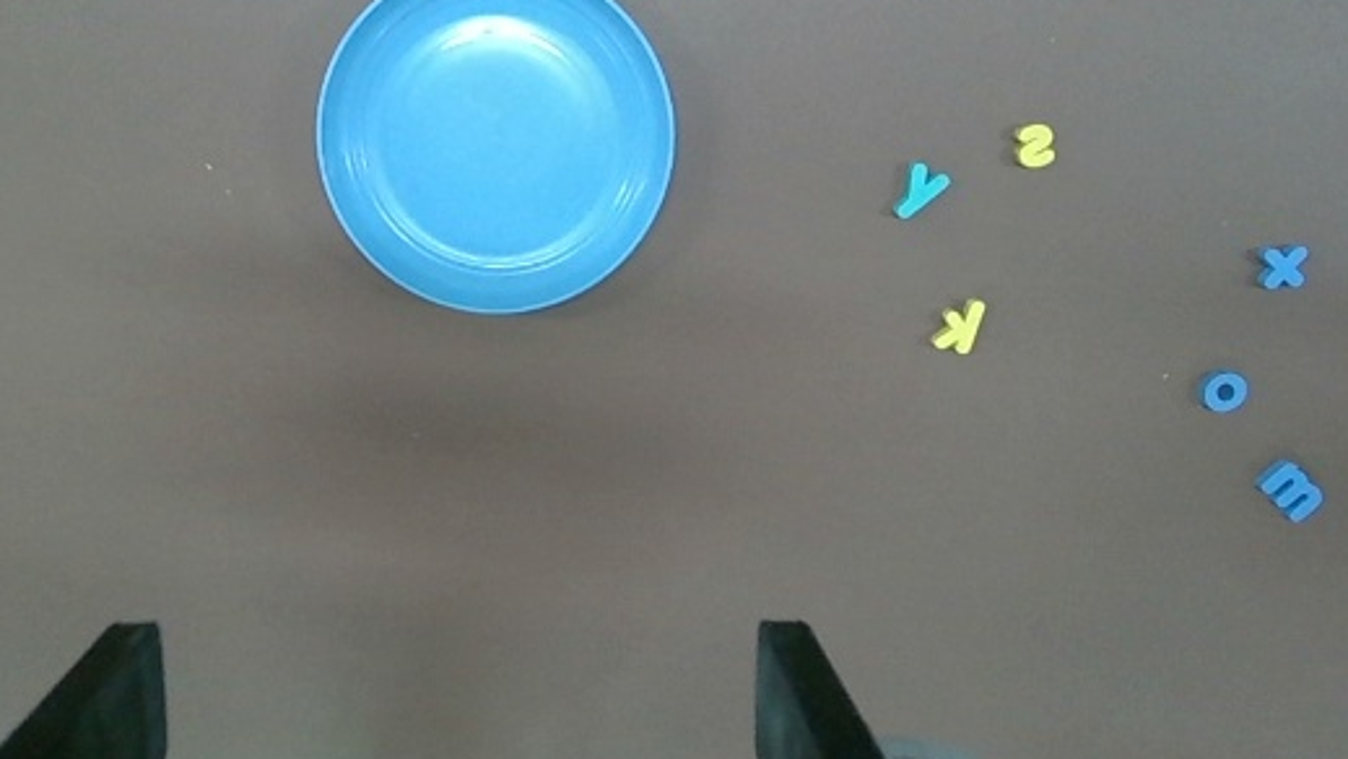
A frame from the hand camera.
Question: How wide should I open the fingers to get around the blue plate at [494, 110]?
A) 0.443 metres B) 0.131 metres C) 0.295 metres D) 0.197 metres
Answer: D) 0.197 metres

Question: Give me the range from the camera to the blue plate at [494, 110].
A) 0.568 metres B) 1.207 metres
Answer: A) 0.568 metres

